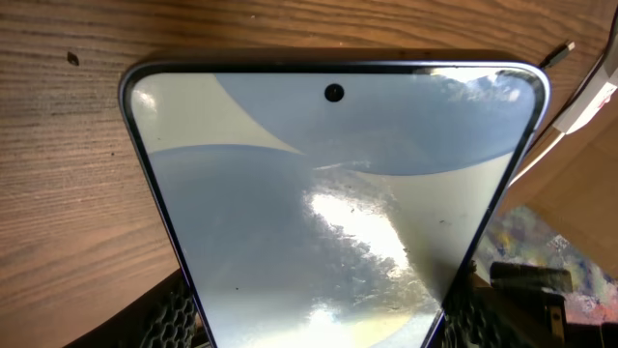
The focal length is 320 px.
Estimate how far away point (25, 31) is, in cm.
11.1
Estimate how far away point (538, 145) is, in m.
0.514
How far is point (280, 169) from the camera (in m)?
0.066
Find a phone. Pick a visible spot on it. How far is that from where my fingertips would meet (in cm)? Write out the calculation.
Where the fingertips would meet: pixel (306, 285), depth ≈ 9.5 cm
Phone: pixel (331, 159), depth ≈ 6.5 cm
Forward = object depth - fingertip depth = 6.5 - 9.5 = -3.0 cm
Right of the fingertips ≈ 0.5 cm
Down from the fingertips ≈ -3.7 cm
Straight-line distance = sqrt(forward^2 + right^2 + down^2) = sqrt((-3.0)^2 + 0.5^2 + (-3.7)^2) = 4.8 cm
